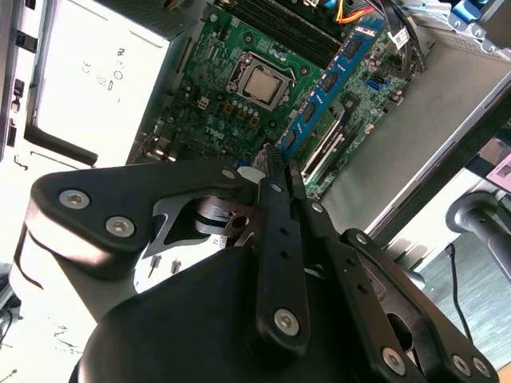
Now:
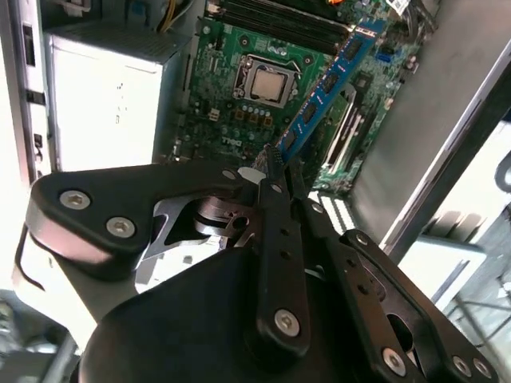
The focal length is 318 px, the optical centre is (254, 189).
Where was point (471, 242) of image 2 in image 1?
[415, 270]
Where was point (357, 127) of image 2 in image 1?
[337, 144]
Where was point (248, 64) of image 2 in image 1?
[247, 61]
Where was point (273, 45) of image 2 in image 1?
[275, 49]
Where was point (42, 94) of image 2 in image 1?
[35, 40]
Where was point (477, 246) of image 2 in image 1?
[420, 275]
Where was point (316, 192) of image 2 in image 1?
hidden
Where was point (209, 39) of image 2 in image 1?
[214, 27]
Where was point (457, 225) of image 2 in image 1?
[405, 253]
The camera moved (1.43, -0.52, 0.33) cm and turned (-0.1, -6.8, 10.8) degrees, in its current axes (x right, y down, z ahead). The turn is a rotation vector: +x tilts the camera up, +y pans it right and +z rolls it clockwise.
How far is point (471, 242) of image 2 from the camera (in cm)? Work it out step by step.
In image 1: (415, 270)
Lens distortion: small
Corrected for the turn = (415, 270) rotated by (0.1, 6.8, -10.8) degrees = (479, 238)
Parallax in x = 479 − 471 = 8 px, too small to triangulate
Estimated depth ≈ 52.5 cm
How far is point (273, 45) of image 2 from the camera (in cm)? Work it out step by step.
In image 1: (275, 49)
Lens distortion: small
Corrected for the turn = (275, 49) rotated by (0.1, 6.8, -10.8) degrees = (286, 42)
Parallax in x = 286 − 273 = 13 px
Pixels from centre = 286 − 254 = 32 px
Depth = (focal length × move right − pixels from centre × move ahead) / parallax = (318 × 1.43 − 32 × 0.33) / 13 = (454.74 − 10.56) / 13 = 444.18 / 13 = 34.2 cm
